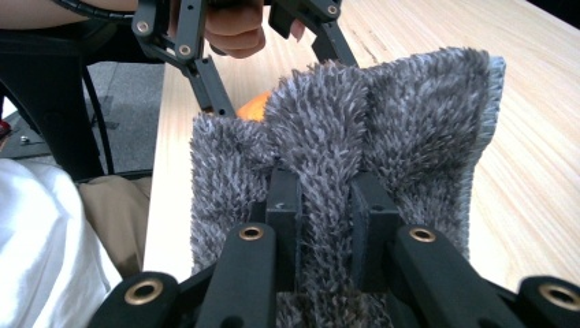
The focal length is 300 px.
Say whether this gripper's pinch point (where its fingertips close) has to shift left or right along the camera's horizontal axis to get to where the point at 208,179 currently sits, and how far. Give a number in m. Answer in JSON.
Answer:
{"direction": "left", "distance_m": 0.035}

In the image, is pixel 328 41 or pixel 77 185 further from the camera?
pixel 77 185

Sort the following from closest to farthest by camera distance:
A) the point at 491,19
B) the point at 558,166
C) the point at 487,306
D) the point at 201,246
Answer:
the point at 487,306 → the point at 201,246 → the point at 558,166 → the point at 491,19

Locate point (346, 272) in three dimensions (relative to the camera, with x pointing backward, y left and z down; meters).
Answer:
(-0.088, -0.017, 0.032)

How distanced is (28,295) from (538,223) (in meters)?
0.397

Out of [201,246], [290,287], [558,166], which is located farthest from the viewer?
[558,166]

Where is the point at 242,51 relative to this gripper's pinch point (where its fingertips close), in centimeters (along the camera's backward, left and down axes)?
(-11.7, 4.5, -9.7)

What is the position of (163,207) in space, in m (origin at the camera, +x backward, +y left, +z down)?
(-0.237, 0.101, 0.033)

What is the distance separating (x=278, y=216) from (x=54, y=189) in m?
0.346

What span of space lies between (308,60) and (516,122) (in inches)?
9.51

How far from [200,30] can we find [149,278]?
132 millimetres

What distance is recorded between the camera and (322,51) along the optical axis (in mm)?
177

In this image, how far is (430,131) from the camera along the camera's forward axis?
8.9 centimetres

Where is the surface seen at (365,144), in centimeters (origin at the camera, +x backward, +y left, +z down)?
(-9.3, -2.4, -0.7)

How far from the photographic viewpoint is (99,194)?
1.071 feet

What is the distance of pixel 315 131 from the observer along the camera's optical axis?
87 millimetres

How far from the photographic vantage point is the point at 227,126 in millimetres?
95

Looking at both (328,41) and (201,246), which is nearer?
(201,246)

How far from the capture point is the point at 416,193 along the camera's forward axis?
0.335 ft

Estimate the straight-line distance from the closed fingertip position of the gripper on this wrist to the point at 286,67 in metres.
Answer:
0.287

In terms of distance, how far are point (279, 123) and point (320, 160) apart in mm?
17

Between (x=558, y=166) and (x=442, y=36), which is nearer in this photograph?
(x=558, y=166)

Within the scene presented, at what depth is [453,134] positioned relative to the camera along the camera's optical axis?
0.297ft

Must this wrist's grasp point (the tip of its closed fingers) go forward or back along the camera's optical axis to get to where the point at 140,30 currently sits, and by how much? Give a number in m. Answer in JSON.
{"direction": "forward", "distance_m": 0.033}

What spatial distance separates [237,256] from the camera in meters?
0.062

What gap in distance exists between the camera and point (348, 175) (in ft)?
0.289

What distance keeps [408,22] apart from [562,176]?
1.003 feet
